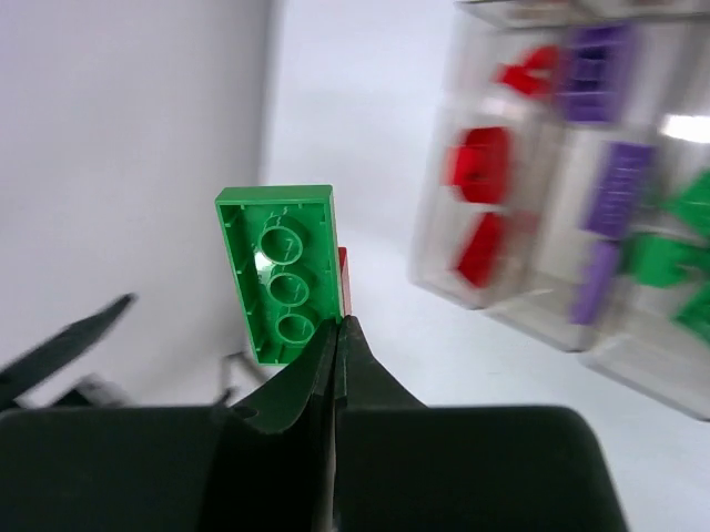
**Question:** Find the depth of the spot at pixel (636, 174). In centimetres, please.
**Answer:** 28.5 centimetres

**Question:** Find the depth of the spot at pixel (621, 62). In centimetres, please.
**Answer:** 27.8 centimetres

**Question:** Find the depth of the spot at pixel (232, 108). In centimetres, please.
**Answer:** 71.8 centimetres

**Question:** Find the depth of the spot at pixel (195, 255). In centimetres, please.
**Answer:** 75.5 centimetres

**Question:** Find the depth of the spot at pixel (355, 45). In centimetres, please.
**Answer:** 50.6 centimetres

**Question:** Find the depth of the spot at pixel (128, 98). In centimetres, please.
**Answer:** 61.6 centimetres

